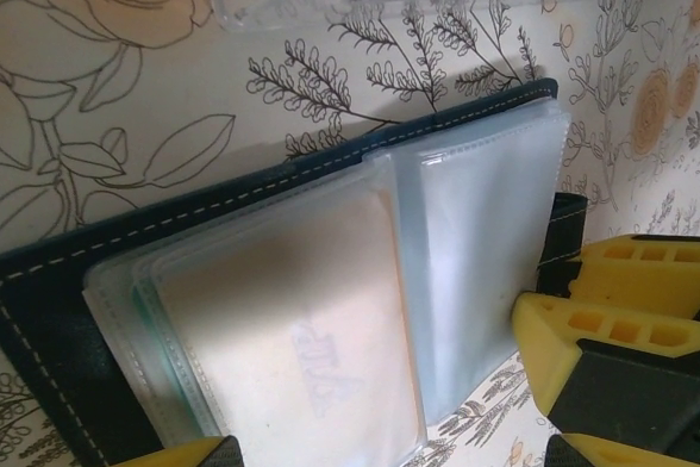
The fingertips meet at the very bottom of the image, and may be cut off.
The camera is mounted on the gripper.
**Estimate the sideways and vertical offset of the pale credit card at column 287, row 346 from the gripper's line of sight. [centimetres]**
2.2 cm left, 1.8 cm up

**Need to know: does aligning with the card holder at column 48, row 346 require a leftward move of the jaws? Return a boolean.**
true

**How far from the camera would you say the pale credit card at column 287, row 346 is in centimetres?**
9.8 cm

